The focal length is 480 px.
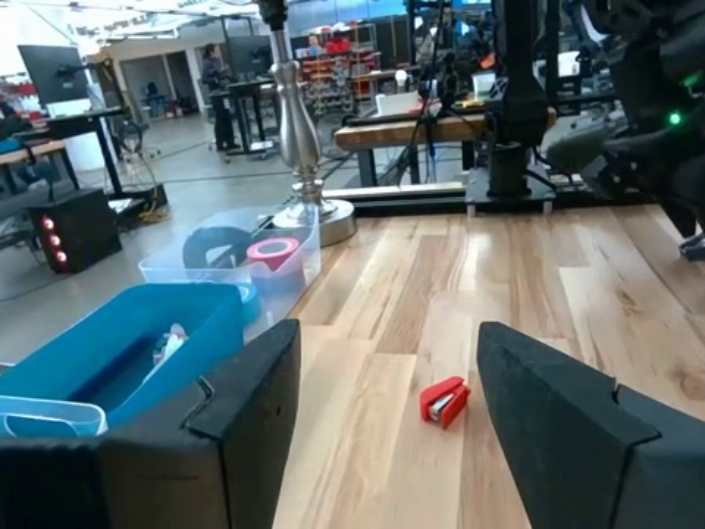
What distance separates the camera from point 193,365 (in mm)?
362

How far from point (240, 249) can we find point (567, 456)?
64.7 cm

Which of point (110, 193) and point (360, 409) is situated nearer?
point (360, 409)

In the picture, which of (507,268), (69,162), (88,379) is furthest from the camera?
(69,162)

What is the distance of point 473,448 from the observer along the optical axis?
31.8cm

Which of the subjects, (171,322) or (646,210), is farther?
(646,210)

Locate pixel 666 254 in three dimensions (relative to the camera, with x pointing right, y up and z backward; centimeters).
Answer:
(35.3, 1.1, -53.4)

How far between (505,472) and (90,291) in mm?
3261

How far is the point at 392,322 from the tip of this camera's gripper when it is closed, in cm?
37.8

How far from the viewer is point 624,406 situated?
6.7 centimetres

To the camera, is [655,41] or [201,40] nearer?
[655,41]

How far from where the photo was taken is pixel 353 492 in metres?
0.298

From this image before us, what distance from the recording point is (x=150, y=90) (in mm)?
5151

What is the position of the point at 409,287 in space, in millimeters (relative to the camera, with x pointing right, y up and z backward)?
(65, -26, -549)

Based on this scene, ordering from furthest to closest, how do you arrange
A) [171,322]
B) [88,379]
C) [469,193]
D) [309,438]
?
[469,193]
[171,322]
[88,379]
[309,438]

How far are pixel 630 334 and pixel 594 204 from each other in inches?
14.15

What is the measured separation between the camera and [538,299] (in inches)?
19.07

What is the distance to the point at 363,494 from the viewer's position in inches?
11.65

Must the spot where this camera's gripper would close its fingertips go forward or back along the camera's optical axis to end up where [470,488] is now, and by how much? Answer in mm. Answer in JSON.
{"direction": "forward", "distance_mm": 181}

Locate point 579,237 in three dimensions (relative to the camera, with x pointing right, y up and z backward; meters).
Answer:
(0.292, 0.035, -0.612)

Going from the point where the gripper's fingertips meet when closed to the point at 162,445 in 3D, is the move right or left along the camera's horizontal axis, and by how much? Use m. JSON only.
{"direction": "left", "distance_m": 0.031}

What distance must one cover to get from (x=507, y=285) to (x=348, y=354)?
0.200 meters

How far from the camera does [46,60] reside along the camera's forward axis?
136.11 inches

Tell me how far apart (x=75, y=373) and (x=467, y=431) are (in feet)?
1.079

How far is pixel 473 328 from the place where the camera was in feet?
1.481

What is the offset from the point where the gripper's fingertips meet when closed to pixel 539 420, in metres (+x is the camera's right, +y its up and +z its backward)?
(0.022, -0.006, 0.031)

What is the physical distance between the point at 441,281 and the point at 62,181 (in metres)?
3.911
